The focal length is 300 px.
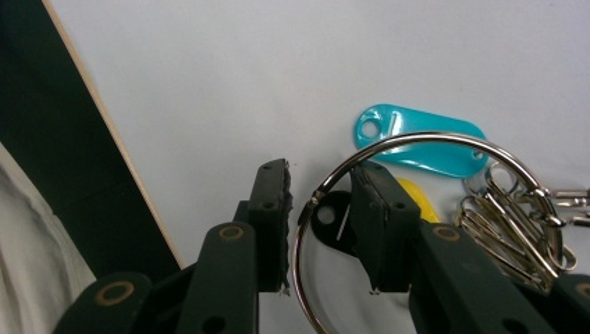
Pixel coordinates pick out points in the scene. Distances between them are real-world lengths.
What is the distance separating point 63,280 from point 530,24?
287mm

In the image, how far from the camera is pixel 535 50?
115mm

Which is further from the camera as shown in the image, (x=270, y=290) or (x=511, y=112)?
(x=511, y=112)

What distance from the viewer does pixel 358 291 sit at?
0.12 metres

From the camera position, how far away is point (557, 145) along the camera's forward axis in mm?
113

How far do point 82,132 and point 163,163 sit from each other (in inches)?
3.16

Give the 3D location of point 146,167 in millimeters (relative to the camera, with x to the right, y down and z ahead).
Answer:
(-63, 0, 128)

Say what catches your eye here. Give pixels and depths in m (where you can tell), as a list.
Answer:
- black tag (333,215): 0.115 m
- thin shiny metal key ring (419,138)
- yellow tag (416,196)

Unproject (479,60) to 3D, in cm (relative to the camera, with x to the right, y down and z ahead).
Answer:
(7.2, -4.1, 11.7)

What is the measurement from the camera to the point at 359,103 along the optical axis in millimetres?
121

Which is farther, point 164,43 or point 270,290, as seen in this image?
point 164,43

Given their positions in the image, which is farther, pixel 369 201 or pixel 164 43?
pixel 164 43

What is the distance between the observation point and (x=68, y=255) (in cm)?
20.4

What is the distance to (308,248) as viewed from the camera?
119 mm

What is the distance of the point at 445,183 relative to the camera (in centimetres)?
11.3

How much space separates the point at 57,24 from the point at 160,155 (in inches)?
3.13

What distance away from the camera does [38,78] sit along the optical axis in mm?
153

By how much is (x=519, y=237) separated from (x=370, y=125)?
0.06m
